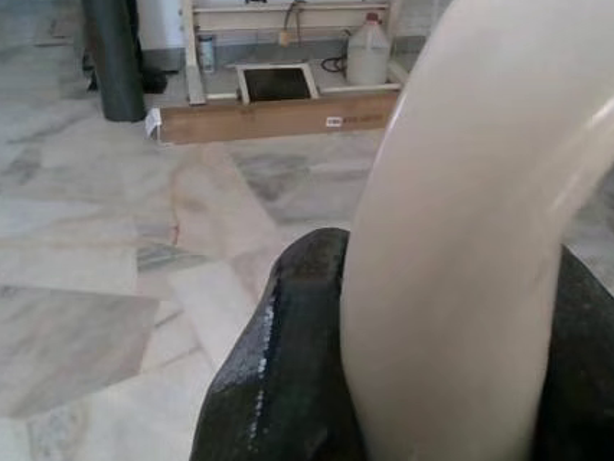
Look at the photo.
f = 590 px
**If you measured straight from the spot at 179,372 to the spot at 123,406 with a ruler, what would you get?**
roughly 10.7 cm

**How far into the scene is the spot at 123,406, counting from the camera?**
Looks like 96.7 cm.

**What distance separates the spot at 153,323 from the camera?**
Roughly 111.9 cm.

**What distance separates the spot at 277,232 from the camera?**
The spot at 277,232 sits about 136.0 cm away.

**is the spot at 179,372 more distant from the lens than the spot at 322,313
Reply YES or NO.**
YES.

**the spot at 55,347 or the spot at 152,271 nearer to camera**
The spot at 55,347, I think.

